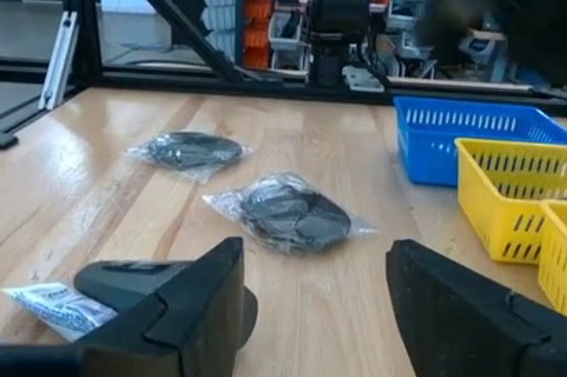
From the tips of the fingers, how far forward along the approach axis is the discs at x=188, y=147?
Roughly 38.3 centimetres ahead of the tips.
From the tips of the fingers, how far forward along the approach axis is the bottle at x=125, y=278?
Roughly 12.7 centimetres ahead of the tips.
The bottle at x=125, y=278 sits on which side of the fingers, left or right?
Left, that's it.
In order to align with the discs at x=188, y=147, should the arm translate left or right?
Confirmed: left.
Report the bottle at x=125, y=278's offset above or below the gripper's aim line in the end effector's frame.
Should be 8.9 centimetres down.
